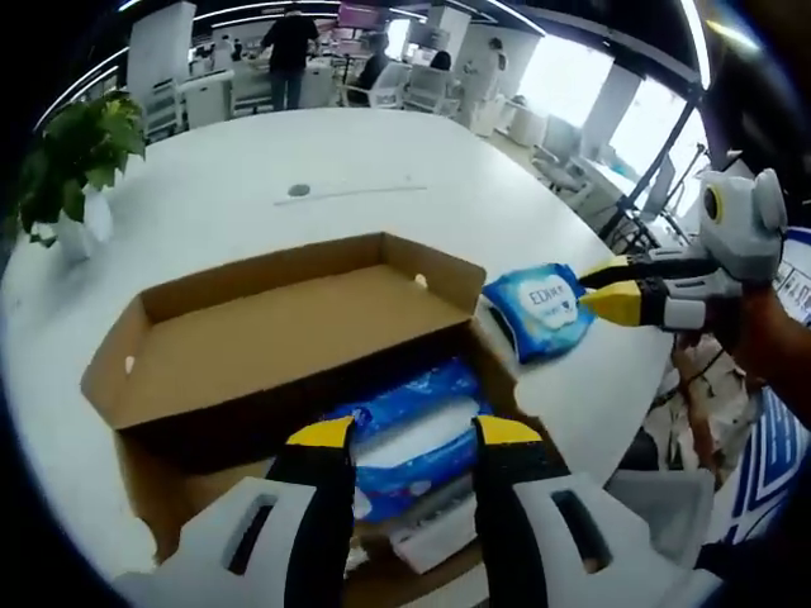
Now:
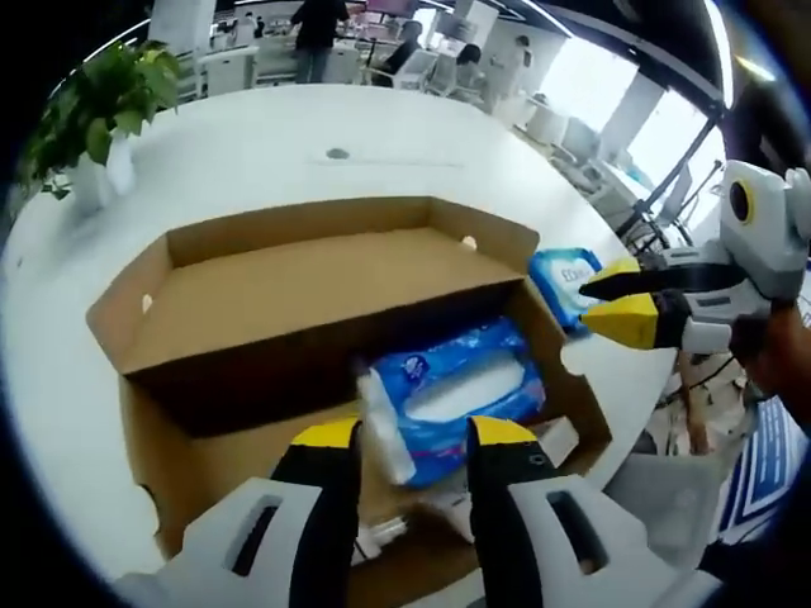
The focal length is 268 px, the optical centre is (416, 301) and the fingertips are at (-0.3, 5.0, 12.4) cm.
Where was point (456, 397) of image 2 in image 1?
[403, 444]
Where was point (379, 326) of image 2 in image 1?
[330, 381]
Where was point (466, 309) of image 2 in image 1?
[417, 353]
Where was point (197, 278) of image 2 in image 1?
[173, 335]
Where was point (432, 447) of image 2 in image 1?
[382, 489]
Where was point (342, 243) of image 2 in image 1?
[303, 290]
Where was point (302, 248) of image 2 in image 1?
[263, 300]
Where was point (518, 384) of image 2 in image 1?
[465, 430]
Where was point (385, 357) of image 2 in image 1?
[339, 407]
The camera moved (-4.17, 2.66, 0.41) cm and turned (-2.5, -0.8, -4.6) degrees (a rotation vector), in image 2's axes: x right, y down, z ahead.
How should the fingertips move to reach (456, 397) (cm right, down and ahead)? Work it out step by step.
Match in image 1: (403, 444)
Lens distortion: too large to triangulate
Estimated depth: about 17.3 cm
Right of the camera: about 2.8 cm
Down from the camera: about 6.5 cm
From the fingertips = (right, down, depth) - fingertips = (2.8, 6.5, 17.3) - (-0.3, 5.0, 12.4) = (3.1, 1.5, 4.9) cm
Between the fingers? no
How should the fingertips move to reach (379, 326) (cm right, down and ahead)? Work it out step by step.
Match in image 1: (330, 381)
Lens distortion: too large to triangulate
Estimated depth: about 15.9 cm
Right of the camera = (x - centre x) * depth / focal length = (379 - 416) * 15.9 / 268 = -2.2 cm
Down from the camera = (y - centre y) * depth / focal length = (326 - 301) * 15.9 / 268 = 1.5 cm
From the fingertips = (right, down, depth) - fingertips = (-2.2, 1.5, 15.9) - (-0.3, 5.0, 12.4) = (-1.9, -3.5, 3.5) cm
Between the fingers? no
